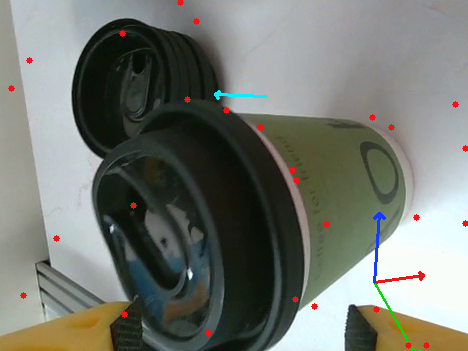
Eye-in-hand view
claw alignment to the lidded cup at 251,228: 0.2 centimeters to the right, then 1.1 centimeters up.
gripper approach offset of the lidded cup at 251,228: 2.3 centimeters.
